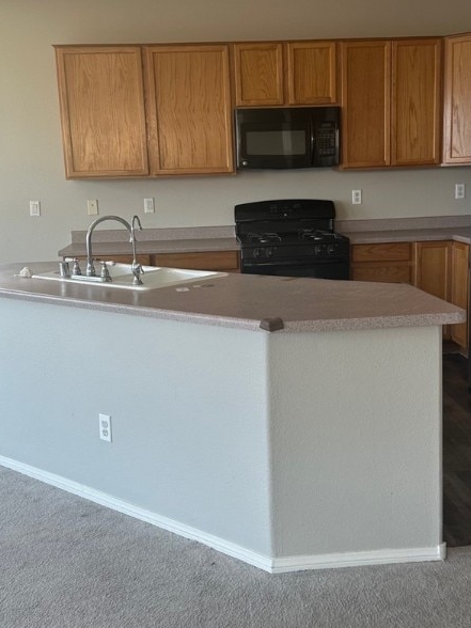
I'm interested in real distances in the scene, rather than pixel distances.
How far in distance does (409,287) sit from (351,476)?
775 mm

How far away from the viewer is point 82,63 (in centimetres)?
469

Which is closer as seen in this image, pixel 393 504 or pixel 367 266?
pixel 393 504

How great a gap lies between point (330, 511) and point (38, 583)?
3.31ft

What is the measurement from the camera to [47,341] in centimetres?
303

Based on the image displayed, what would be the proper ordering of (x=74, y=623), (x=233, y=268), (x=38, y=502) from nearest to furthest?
(x=74, y=623)
(x=38, y=502)
(x=233, y=268)

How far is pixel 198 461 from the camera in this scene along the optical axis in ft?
8.46

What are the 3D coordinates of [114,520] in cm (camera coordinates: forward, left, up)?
(281, 47, -81)

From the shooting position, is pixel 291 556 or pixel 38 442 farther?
pixel 38 442

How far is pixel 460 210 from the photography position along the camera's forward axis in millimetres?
5315

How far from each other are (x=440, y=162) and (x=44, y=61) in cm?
292

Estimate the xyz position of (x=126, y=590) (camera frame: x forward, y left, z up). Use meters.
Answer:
(2.34, 0.36, -0.90)

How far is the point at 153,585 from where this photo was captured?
2352 mm

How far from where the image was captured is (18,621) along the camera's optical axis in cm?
220

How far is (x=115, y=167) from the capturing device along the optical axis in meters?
4.84

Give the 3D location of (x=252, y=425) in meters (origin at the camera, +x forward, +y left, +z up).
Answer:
(2.37, -0.06, -0.37)

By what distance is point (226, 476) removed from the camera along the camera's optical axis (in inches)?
98.2

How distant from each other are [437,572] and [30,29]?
14.5 ft

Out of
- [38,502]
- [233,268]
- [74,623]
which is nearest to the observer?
[74,623]

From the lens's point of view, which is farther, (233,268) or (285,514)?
(233,268)

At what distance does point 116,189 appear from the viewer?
17.0 ft

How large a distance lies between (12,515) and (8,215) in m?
2.89

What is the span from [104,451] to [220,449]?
654 millimetres
